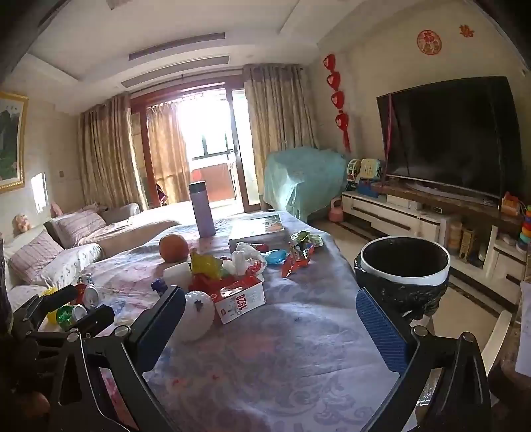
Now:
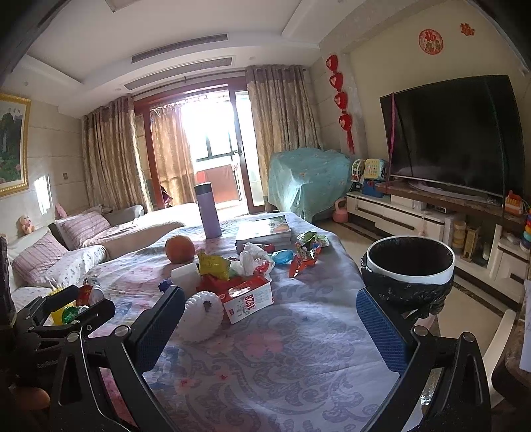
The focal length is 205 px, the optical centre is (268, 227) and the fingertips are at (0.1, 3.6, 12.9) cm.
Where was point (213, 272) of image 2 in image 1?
[205, 272]
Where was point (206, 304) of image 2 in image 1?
[197, 304]
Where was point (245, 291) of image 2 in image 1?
[236, 291]
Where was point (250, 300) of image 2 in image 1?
[241, 300]
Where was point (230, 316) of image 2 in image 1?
[222, 316]
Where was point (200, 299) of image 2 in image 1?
[191, 299]
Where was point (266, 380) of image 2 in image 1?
[257, 381]
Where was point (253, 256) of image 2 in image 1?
[245, 255]
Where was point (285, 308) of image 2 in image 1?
[277, 309]
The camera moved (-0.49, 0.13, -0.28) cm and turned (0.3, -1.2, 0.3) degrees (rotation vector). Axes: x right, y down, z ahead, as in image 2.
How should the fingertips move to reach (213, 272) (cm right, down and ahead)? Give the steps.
Same point in image 1: (205, 272)
Lens distortion: small
With the camera's turn undone = (205, 272) rotated by (-0.3, 1.2, -0.3) degrees = (210, 273)
Disparity in x = 210 − 213 = -3 px, too small to triangulate
Estimated depth ≈ 32.4 cm
Right of the camera ≈ -9.1 cm
Down from the camera ≈ 7.5 cm
From the fingertips = (right, down, depth) − fingertips = (-9.1, 7.5, 32.4) − (0.1, 3.6, 12.9) = (-9.2, 3.9, 19.5) cm
Is that point where the fingertips would close? no
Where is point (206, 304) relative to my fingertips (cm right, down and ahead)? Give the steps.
Same point in image 1: (197, 304)
Lens distortion: small
With the camera's turn undone = (197, 304) rotated by (-0.3, 1.2, -0.3) degrees = (202, 305)
Disparity in x = 202 − 206 = -4 px, too small to triangulate
Estimated depth ≈ 25.8 cm
Right of the camera ≈ -8.6 cm
Down from the camera ≈ 10.5 cm
From the fingertips = (right, down, depth) − fingertips = (-8.6, 10.5, 25.8) − (0.1, 3.6, 12.9) = (-8.7, 6.9, 12.9) cm
Is that point where the fingertips would close? no
